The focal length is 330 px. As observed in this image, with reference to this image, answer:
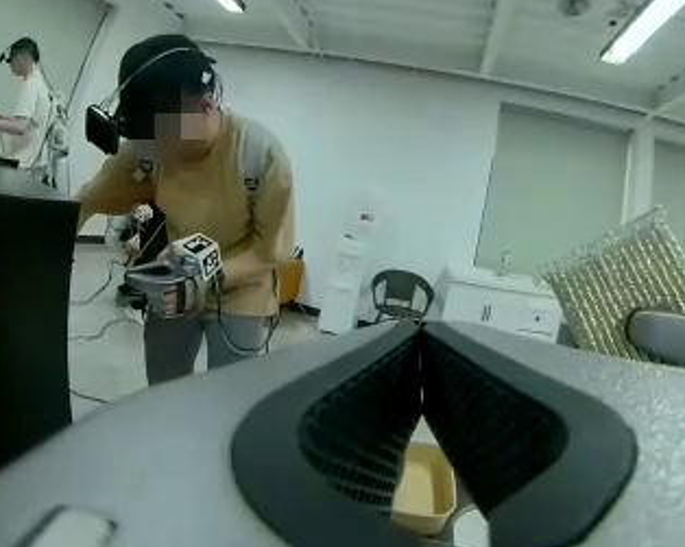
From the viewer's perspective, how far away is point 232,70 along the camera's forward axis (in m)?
3.585

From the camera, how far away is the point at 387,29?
266.9 cm

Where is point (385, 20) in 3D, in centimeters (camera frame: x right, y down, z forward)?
(30.7, -239.7, 251.6)

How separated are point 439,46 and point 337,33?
1202 millimetres

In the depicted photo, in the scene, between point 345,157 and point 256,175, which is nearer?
point 256,175

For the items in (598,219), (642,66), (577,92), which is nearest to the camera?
(642,66)

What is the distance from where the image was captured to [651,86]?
6.635ft

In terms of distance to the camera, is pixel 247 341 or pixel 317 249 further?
pixel 317 249

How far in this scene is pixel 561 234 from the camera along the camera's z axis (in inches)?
114.71

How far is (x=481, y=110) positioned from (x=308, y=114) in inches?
75.84

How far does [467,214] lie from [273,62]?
2.916m

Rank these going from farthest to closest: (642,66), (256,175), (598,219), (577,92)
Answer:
(598,219) > (577,92) > (642,66) > (256,175)

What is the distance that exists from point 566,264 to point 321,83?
3795mm

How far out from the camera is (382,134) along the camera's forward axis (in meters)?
3.221

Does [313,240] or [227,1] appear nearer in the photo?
[227,1]

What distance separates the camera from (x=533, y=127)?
2.810 m

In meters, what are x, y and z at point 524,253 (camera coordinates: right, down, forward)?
(1.818, -0.115, 3.038)

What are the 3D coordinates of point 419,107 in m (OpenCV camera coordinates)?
(0.777, -1.727, 3.082)

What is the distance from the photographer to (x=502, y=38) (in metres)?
2.009

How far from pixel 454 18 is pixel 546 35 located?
86.2 cm

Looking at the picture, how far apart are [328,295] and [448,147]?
1920 millimetres

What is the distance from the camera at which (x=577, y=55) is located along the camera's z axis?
205.0 centimetres

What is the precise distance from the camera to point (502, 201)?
301.4 cm
